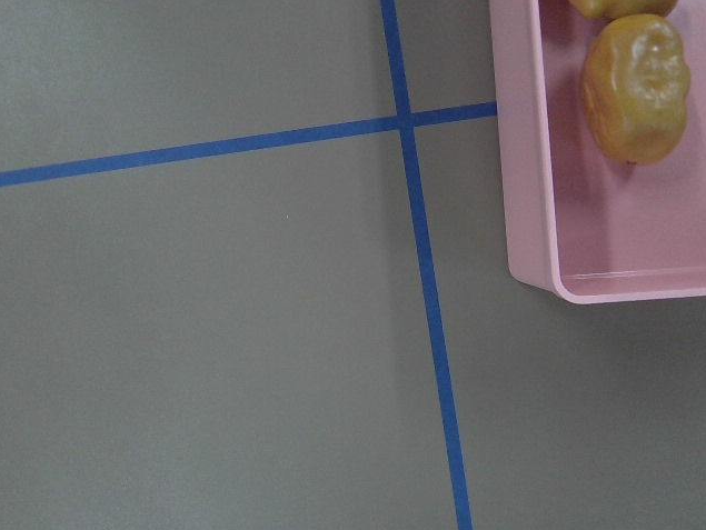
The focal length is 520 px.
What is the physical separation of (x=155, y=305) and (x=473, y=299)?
22.0cm

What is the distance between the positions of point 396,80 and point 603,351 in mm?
237

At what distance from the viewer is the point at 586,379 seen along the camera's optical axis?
0.358m

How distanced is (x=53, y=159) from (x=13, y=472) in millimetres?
220

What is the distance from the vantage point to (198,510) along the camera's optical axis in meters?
0.355

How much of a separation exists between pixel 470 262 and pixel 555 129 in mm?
109

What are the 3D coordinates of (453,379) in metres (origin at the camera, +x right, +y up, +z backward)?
(0.069, -0.079, -0.358)

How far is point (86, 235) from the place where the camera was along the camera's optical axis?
0.359 metres

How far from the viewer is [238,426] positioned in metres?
0.357

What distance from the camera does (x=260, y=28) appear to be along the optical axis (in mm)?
362

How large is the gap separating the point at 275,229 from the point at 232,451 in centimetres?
15.6

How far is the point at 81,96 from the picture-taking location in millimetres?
360

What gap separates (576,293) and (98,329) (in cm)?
30.7

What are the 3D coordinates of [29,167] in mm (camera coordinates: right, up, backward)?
(-225, 68, -359)

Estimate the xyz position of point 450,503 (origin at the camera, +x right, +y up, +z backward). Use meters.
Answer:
(0.068, -0.165, -0.356)

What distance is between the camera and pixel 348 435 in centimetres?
35.7

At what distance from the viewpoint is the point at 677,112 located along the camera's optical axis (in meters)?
0.310

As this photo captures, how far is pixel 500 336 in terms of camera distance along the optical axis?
35.9 centimetres
